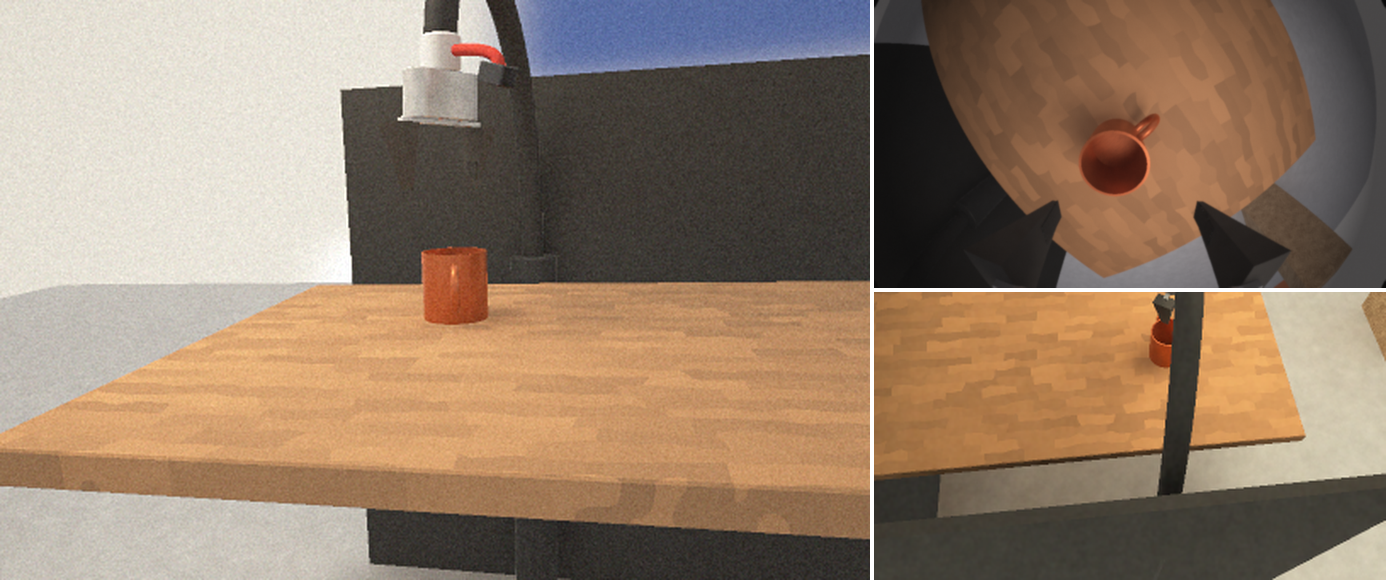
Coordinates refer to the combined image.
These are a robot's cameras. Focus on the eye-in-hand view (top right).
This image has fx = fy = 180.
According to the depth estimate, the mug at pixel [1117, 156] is 0.292 m from the camera.
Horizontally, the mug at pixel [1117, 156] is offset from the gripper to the left.
